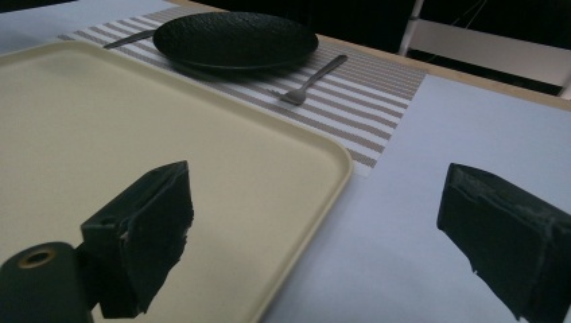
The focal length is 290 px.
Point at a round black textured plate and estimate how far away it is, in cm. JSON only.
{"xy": [234, 41], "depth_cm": 40.0}
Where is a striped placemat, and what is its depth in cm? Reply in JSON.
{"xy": [353, 108], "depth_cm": 30.4}
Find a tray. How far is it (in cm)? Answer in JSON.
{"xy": [105, 117], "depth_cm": 25.7}
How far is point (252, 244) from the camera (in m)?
0.174
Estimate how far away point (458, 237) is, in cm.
8.4
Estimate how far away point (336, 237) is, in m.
0.184
